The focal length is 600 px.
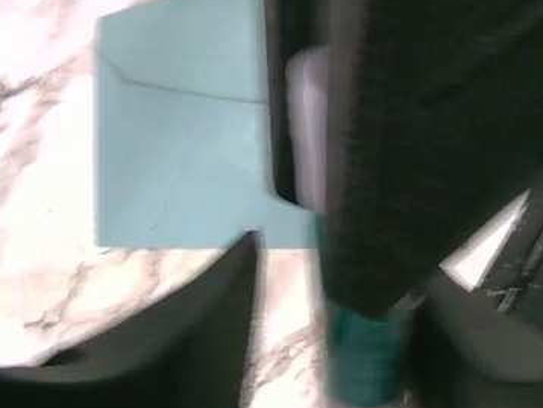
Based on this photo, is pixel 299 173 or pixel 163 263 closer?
pixel 299 173

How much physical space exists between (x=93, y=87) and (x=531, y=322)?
301mm

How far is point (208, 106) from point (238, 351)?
0.245m

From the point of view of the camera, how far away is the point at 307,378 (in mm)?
368

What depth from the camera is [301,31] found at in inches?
3.41

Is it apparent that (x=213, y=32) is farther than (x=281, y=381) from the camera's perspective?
No

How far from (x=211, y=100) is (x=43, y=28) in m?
0.098

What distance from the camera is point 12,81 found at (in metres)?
0.344

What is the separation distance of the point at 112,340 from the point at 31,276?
29.3 centimetres

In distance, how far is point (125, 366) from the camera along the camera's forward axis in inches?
2.96

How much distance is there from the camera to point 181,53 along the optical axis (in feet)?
1.120

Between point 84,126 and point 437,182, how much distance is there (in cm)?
30.4

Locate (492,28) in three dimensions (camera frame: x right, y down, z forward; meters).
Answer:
(0.023, -0.019, 0.060)

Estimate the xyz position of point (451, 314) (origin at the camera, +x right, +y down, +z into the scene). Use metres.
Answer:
(0.028, 0.017, 0.091)

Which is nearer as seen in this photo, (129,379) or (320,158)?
(129,379)

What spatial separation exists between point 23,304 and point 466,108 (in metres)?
0.342

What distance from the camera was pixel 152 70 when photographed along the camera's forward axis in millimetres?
343

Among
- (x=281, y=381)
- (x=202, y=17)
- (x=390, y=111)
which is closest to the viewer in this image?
(x=390, y=111)

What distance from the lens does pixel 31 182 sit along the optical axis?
351mm

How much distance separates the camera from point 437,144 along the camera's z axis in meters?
0.069

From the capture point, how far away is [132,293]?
1.180 ft

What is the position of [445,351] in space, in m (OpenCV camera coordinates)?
(0.024, 0.020, 0.080)

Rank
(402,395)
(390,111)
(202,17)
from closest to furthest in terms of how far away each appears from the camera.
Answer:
(390,111) → (402,395) → (202,17)
